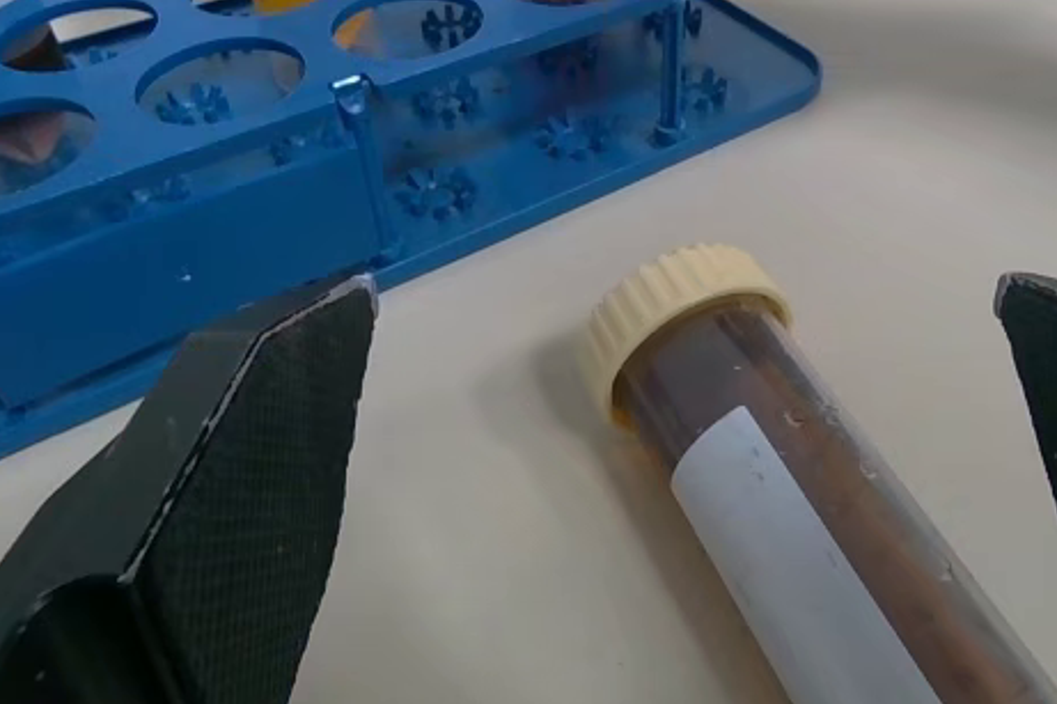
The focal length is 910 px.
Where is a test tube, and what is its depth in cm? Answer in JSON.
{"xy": [902, 668], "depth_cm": 10.2}
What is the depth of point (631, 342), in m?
0.137
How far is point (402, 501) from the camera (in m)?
0.146
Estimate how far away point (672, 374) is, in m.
0.134
